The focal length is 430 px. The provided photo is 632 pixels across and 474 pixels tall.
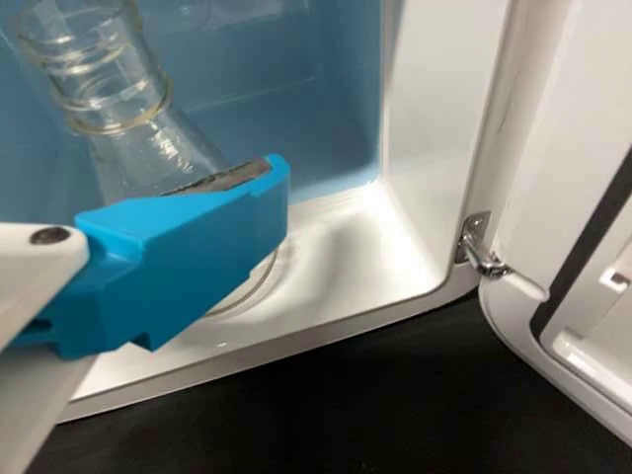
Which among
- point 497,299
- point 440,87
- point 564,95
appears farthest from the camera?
point 497,299

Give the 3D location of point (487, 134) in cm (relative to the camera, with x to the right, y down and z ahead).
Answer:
(6.1, -3.6, 15.1)

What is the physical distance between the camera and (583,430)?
190 millimetres

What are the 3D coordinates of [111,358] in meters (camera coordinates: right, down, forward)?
(-0.103, 0.062, 0.223)

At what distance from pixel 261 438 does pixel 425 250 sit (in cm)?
12.3

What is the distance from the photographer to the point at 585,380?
0.181 m

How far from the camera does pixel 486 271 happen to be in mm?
190

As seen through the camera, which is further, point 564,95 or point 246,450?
point 246,450

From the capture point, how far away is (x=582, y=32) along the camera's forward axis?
0.369 feet

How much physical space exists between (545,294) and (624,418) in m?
0.058

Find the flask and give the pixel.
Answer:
(119, 109)

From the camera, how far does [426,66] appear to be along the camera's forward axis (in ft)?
0.536

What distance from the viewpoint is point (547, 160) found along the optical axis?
0.465 ft

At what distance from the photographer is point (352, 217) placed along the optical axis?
0.253m

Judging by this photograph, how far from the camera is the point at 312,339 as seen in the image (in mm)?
223

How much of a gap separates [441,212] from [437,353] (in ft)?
0.253

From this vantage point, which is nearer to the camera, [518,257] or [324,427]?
[518,257]

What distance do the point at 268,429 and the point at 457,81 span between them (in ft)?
0.580
